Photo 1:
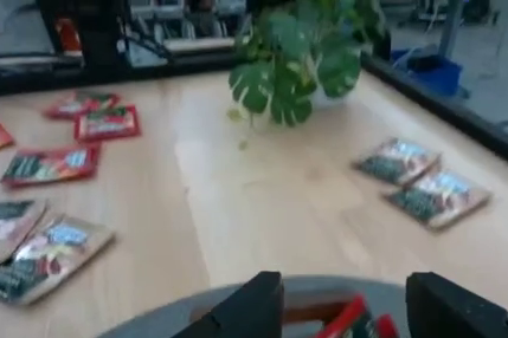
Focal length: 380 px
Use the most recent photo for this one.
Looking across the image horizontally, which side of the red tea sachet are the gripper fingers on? Right
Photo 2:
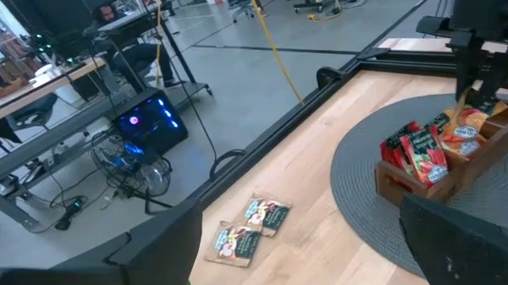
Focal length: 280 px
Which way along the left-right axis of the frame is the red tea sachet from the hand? Right
